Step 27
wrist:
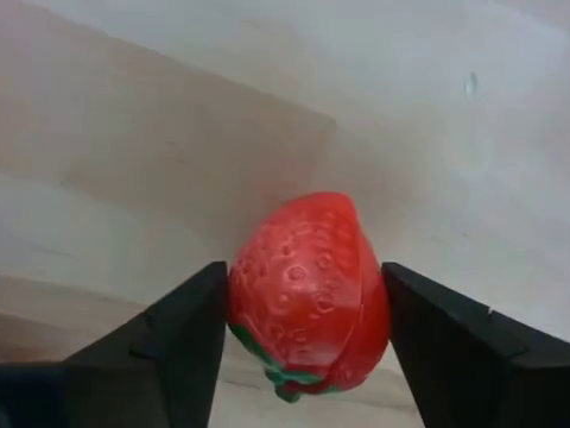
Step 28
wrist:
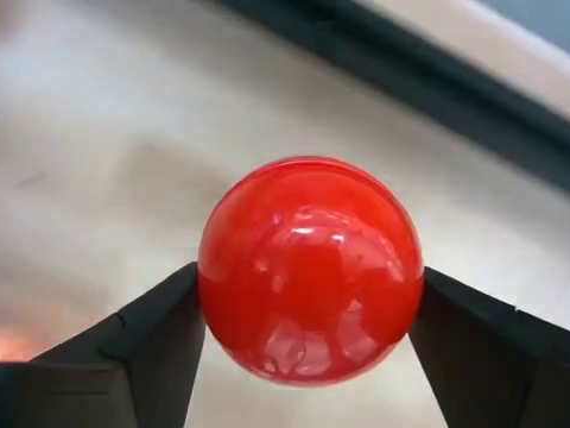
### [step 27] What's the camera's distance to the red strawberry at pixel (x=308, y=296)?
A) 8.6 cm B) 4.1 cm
A)

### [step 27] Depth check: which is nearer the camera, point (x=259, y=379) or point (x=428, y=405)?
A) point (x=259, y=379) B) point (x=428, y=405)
B)

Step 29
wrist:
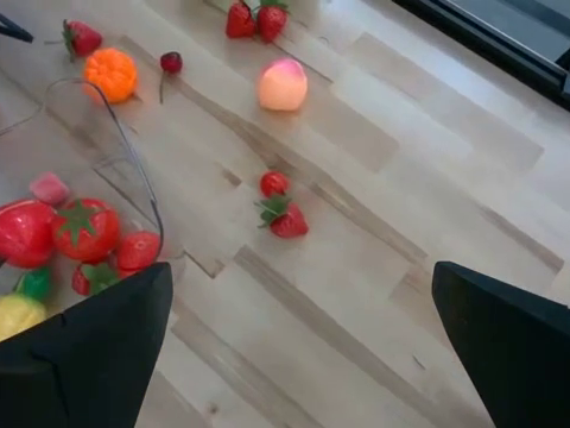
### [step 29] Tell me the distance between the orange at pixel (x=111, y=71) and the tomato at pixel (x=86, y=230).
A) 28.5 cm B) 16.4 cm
B)

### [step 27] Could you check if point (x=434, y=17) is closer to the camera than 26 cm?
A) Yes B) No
A)

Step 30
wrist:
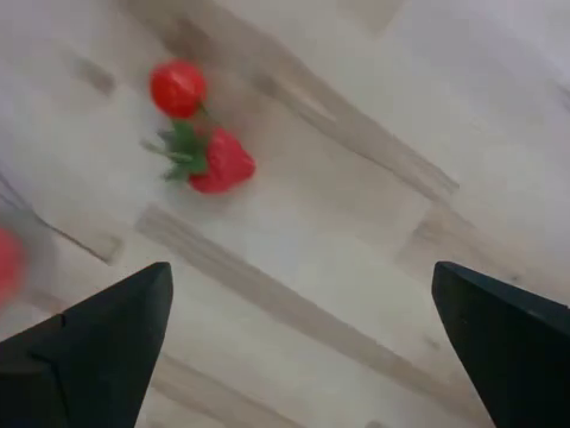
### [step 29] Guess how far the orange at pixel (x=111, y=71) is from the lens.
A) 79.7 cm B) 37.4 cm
B)

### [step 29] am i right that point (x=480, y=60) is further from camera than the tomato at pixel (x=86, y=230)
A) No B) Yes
B)

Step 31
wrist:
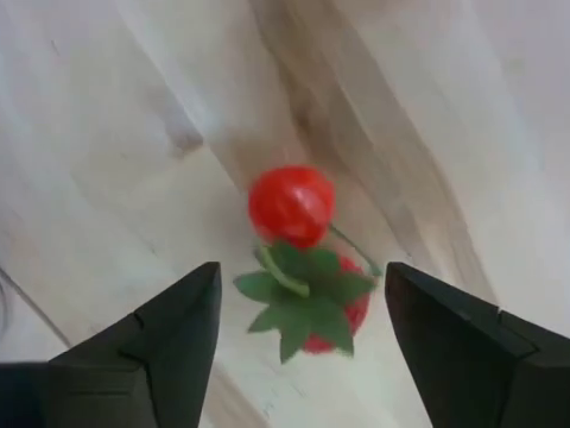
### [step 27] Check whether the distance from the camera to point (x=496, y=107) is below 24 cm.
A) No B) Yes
B)

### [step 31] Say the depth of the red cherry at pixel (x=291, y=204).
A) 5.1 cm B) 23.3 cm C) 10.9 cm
C)

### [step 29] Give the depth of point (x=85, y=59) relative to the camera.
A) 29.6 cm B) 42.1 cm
B)

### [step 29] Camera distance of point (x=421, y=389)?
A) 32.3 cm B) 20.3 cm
A)

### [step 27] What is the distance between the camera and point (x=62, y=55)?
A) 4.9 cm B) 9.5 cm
B)

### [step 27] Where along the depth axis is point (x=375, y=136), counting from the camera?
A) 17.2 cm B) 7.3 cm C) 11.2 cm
C)

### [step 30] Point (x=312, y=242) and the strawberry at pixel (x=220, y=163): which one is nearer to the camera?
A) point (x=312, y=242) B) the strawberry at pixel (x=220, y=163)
B)

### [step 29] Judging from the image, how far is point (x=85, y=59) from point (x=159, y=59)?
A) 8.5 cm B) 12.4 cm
A)

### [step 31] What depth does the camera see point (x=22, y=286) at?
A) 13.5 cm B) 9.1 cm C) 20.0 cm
A)

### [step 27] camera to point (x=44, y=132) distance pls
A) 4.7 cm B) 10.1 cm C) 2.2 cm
B)

